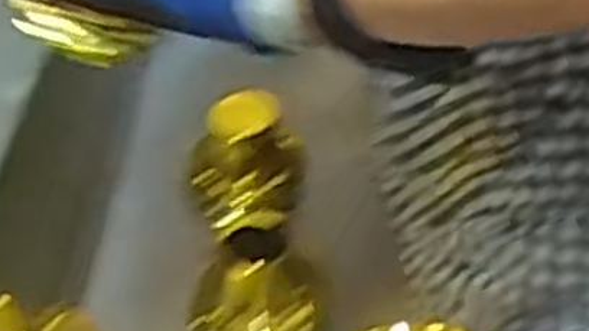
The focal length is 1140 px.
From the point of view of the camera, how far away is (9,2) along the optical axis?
2.090 feet

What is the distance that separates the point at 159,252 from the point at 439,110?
0.304m

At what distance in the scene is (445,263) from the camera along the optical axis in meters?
0.739

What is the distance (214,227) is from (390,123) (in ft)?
0.896

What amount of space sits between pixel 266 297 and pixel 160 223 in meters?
0.153

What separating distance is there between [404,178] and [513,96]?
102 mm

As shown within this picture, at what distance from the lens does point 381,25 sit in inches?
21.26

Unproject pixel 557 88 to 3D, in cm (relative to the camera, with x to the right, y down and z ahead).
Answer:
(14.1, -4.1, 63.6)

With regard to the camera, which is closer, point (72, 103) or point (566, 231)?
point (566, 231)

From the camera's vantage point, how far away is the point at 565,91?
635 mm

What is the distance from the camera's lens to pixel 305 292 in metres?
0.781

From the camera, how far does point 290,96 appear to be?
3.376 ft

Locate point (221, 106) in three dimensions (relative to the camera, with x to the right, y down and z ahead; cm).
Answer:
(-5.8, -4.7, 91.1)

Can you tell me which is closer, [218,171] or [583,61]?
[583,61]

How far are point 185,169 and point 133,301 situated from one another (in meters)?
0.115

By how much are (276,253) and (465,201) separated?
0.137 metres

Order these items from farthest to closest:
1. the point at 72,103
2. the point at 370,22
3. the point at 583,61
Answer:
the point at 72,103
the point at 583,61
the point at 370,22

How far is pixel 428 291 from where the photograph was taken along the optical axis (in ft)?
2.485

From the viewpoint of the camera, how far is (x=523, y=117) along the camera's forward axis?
0.657 metres

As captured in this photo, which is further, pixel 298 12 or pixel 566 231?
pixel 566 231

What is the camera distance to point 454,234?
2.386 ft

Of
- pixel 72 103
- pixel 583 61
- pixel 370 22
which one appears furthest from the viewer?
pixel 72 103

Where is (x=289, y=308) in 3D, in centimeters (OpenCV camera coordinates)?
(-0.4, 9.8, 78.4)
